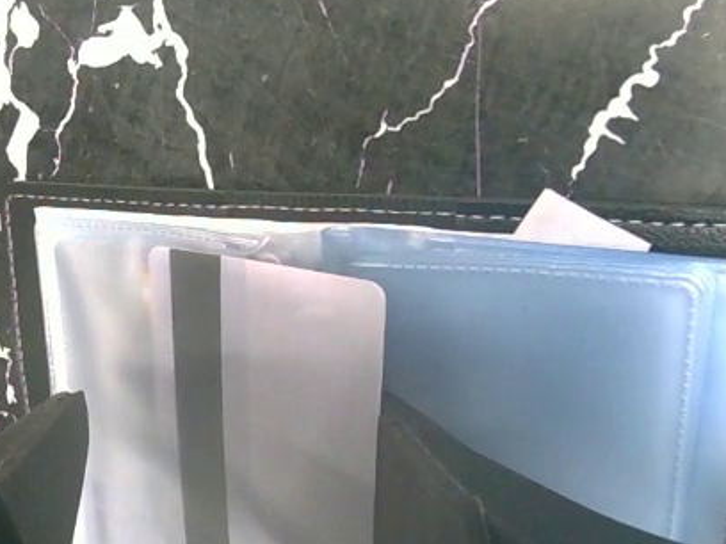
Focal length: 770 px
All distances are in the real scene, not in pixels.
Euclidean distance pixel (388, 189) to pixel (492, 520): 7.4 cm
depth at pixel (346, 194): 14.7 cm
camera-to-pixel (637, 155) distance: 13.4 cm
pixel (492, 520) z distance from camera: 8.3 cm
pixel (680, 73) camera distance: 12.9 cm
